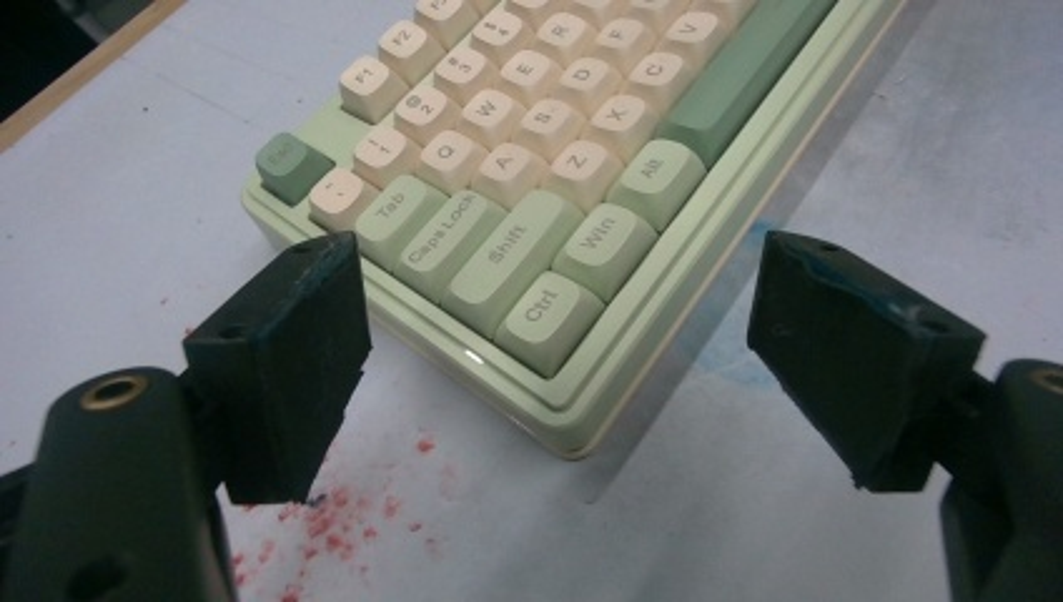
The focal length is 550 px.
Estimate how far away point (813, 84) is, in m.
0.150
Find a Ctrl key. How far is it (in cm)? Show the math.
Position in the image: (547, 322)
Edges: (519, 360), (576, 284)
Size in pixels = sqrt((576 - 519)**2 + (360 - 284)**2) = 95 px
Physical size ~ 2.2 cm
Distance from the camera = focal length * physical size / size in pixels = 550 * 2.2 / 95 = 12.7 cm
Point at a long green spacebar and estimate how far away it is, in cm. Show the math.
Position in the image: (720, 99)
Edges: (722, 49), (771, 88)
Size in pixels = sqrt((771 - 722)**2 + (88 - 49)**2) = 63 px
Physical size ~ 1.8 cm
Distance from the camera = focal length * physical size / size in pixels = 550 * 1.8 / 63 = 15.7 cm
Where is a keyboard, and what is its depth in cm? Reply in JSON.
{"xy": [547, 154], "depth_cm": 15.3}
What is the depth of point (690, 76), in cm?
15.5
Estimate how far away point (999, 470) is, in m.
0.063
